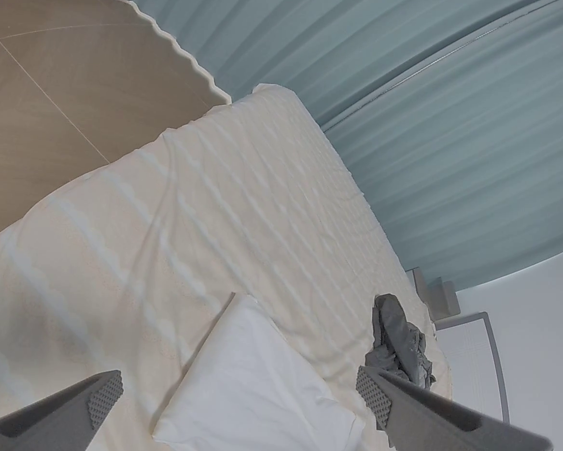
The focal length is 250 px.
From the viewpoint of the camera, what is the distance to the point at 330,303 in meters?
0.58

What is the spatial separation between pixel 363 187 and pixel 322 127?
476mm

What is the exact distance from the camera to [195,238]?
0.34 m

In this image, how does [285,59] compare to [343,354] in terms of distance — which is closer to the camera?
[343,354]

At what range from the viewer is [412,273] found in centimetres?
197.1

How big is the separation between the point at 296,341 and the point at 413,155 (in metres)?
1.44

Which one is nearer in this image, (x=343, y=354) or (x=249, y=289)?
(x=249, y=289)

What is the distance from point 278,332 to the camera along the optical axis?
0.34m

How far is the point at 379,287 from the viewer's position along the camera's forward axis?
946 millimetres

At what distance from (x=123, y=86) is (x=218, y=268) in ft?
3.46

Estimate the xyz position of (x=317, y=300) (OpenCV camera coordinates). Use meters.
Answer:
(0.083, 0.163, 0.535)

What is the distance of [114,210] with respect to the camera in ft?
0.85

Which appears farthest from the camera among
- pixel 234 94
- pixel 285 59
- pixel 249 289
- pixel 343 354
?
pixel 234 94

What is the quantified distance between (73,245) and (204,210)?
207mm

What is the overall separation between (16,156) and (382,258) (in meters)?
1.44

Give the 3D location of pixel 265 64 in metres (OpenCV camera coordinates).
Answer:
(-0.065, -0.974, 1.383)

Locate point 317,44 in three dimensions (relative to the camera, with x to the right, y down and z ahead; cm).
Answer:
(23.1, -100.9, 125.8)

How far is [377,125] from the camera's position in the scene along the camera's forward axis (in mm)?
1416

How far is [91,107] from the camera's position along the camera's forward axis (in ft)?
2.38

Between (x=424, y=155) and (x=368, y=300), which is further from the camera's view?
(x=424, y=155)

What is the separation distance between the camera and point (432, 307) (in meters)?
1.88

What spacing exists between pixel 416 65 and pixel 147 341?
1615 millimetres

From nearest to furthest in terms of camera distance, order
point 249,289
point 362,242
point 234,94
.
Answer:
point 249,289, point 362,242, point 234,94
